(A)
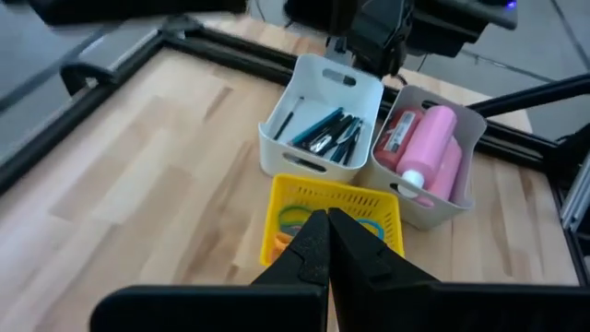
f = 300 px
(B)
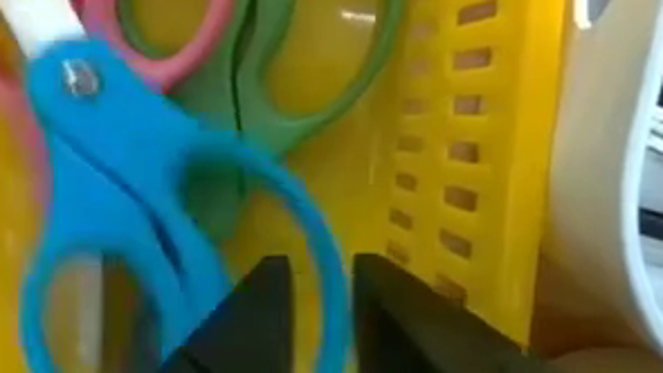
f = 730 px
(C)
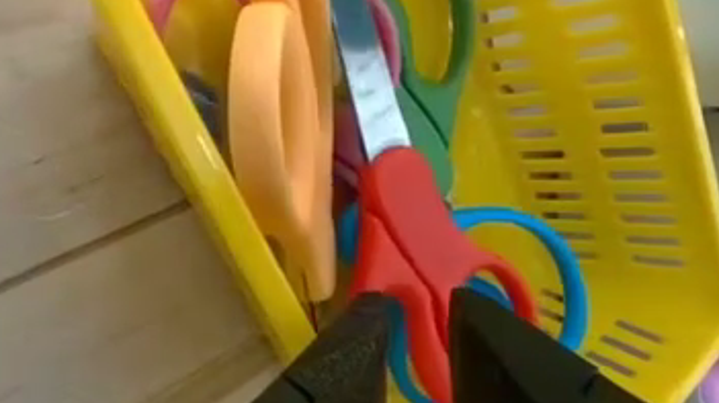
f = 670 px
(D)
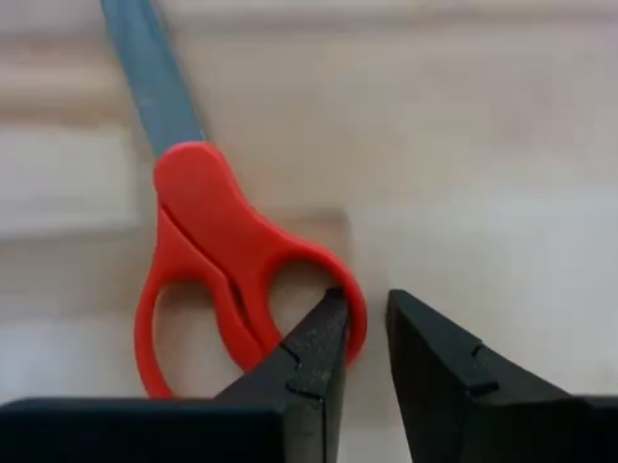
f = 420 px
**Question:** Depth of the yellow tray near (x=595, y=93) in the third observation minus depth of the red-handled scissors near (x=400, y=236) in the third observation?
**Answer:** 0.046 m

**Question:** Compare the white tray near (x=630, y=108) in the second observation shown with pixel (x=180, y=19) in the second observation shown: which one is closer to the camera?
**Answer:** The white tray near (x=630, y=108) in the second observation shown

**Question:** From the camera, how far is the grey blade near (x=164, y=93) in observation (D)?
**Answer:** 0.105 m

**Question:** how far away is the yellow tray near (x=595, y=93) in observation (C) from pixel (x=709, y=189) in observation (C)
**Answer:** 0.037 m

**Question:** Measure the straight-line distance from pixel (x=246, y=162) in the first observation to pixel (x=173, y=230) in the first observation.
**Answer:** 0.132 m

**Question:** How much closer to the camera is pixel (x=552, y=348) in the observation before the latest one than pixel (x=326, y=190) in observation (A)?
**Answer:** 0.285 m

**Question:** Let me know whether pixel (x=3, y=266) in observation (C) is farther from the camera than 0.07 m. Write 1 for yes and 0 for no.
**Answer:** 1

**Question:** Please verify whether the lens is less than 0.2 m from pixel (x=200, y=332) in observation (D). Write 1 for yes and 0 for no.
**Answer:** 1

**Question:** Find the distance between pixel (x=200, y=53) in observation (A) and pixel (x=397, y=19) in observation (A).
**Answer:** 0.335 m

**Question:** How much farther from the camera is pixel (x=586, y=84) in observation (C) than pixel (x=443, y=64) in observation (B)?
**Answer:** 0.042 m

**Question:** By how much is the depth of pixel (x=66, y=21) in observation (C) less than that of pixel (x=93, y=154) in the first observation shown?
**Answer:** 0.261 m

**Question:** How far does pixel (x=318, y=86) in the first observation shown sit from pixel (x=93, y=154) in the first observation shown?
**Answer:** 0.341 m

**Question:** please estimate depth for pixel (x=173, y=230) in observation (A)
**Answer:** 0.348 m

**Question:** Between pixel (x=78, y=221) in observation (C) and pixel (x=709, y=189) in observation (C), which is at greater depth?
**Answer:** Pixel (x=709, y=189) in observation (C)

